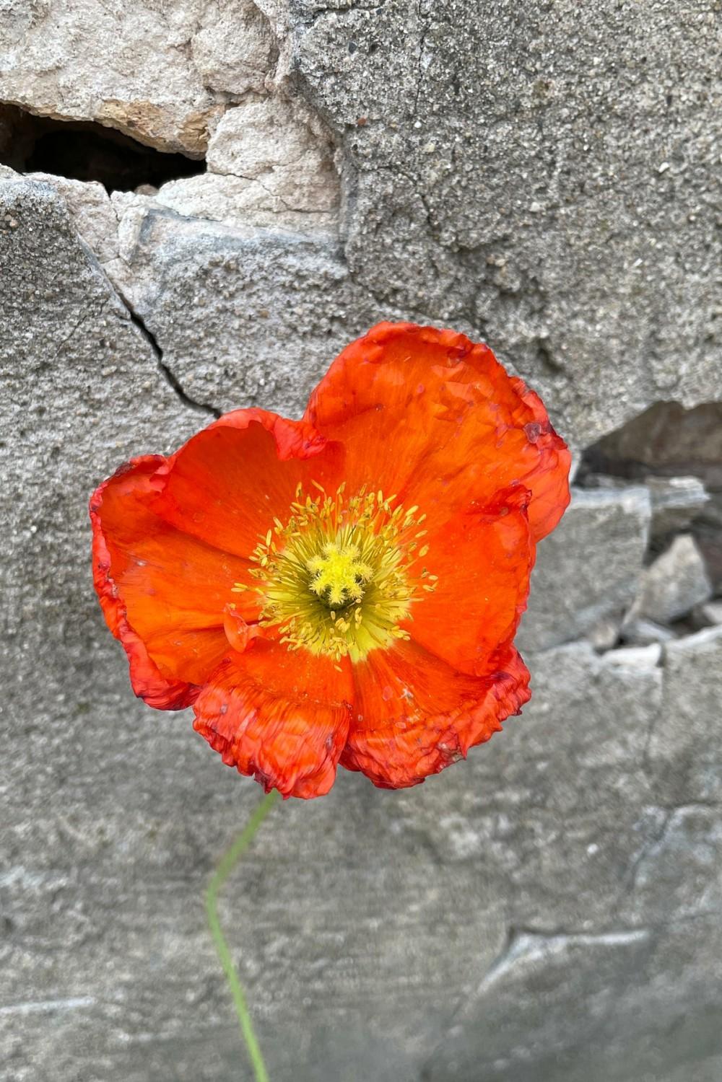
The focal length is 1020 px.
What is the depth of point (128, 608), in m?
0.162
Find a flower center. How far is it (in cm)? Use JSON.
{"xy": [341, 573], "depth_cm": 17.3}
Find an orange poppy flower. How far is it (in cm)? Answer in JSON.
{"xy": [340, 564], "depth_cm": 17.3}
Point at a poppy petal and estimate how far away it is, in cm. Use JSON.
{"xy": [440, 423], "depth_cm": 16.6}
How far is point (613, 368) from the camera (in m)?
0.204
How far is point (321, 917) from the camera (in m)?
0.247
